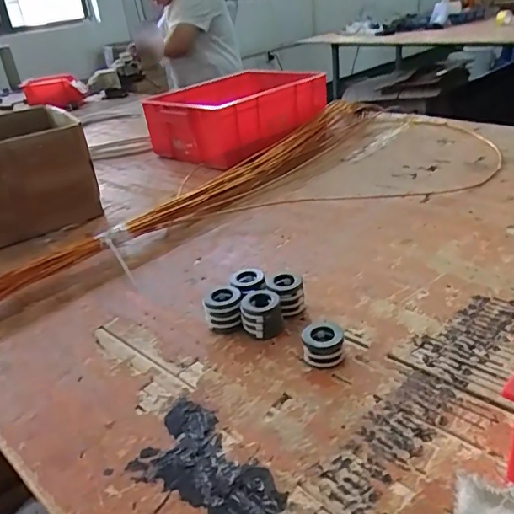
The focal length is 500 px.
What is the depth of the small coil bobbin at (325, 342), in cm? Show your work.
Edge pixels: (322, 321), (322, 368)
True span ≈ 5.3 cm
Apparent span = 368 - 321 = 47 px
Distance = focal length * true span / apparent span = 500 * 5.3 / 47 = 56.4 cm
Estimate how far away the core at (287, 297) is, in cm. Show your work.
Edge pixels: (285, 272), (285, 317)
True span ≈ 5.7 cm
Apparent span = 317 - 272 = 45 px
Distance = focal length * true span / apparent span = 500 * 5.7 / 45 = 63.3 cm
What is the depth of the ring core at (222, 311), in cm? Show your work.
Edge pixels: (222, 286), (222, 331)
True span ≈ 5.6 cm
Apparent span = 331 - 286 = 45 px
Distance = focal length * true span / apparent span = 500 * 5.6 / 45 = 62.2 cm
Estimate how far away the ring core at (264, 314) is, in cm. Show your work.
Edge pixels: (262, 289), (262, 340)
True span ≈ 6.1 cm
Apparent span = 340 - 289 = 51 px
Distance = focal length * true span / apparent span = 500 * 6.1 / 51 = 59.8 cm
